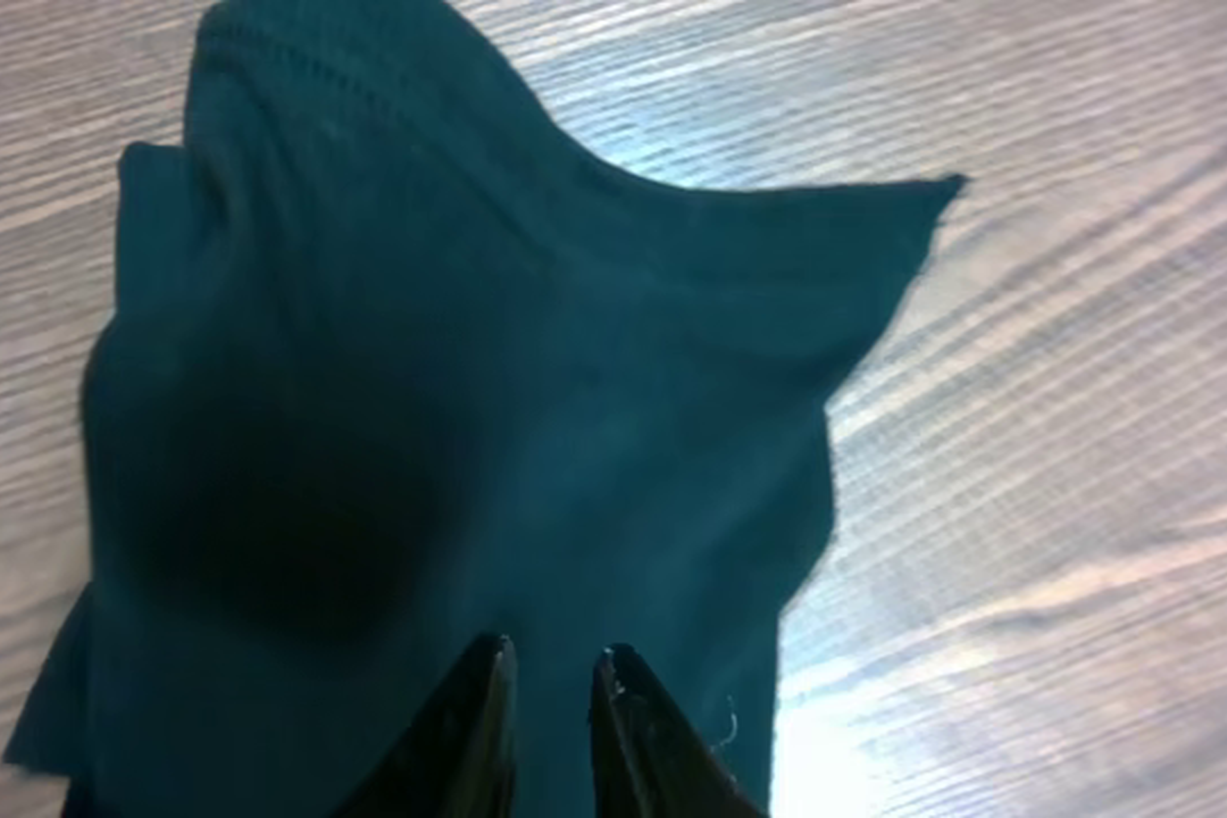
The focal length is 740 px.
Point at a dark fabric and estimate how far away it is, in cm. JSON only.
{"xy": [473, 355], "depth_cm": 21.9}
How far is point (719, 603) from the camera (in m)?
0.228
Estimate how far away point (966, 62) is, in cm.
24.2
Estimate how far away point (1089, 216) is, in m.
0.246
